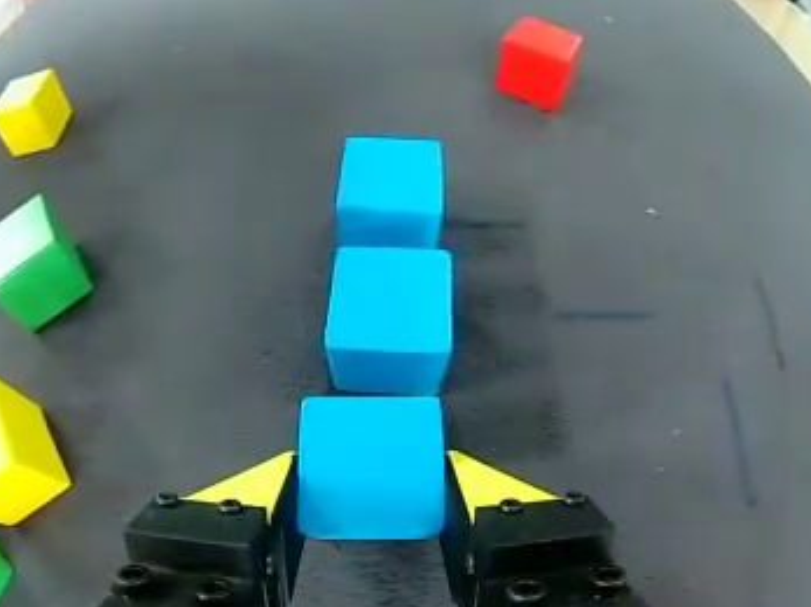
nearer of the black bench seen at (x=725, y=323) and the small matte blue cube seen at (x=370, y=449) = The small matte blue cube.
